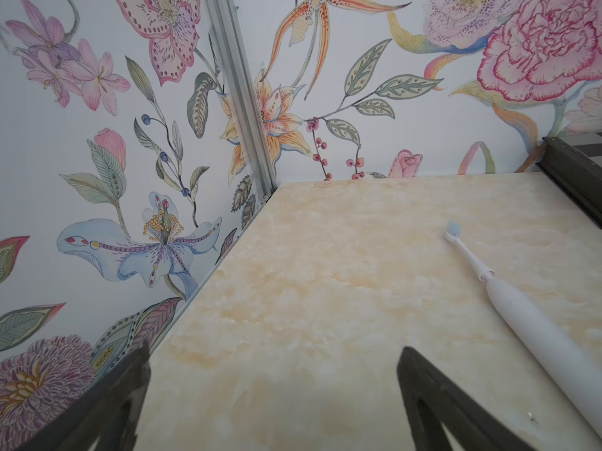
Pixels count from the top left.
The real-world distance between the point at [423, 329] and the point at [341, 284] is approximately 8cm.
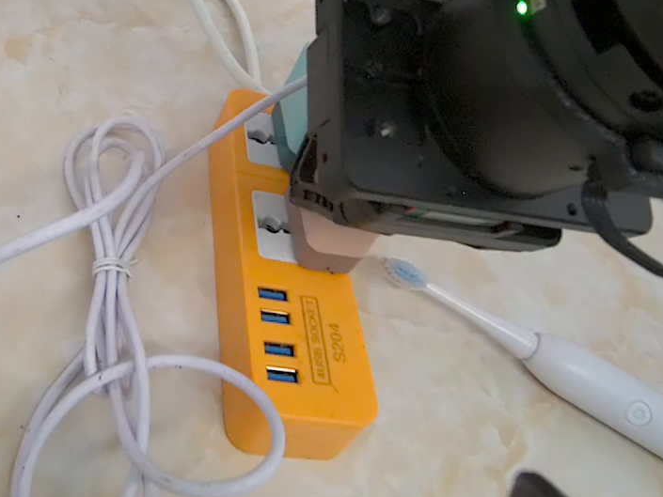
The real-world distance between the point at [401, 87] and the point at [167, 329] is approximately 14cm.
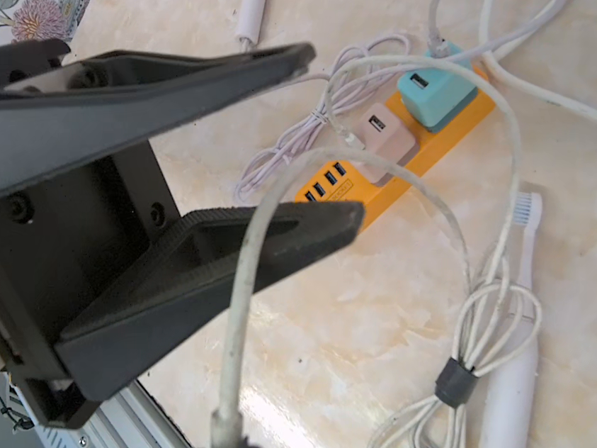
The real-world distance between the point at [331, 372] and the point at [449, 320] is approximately 10cm.
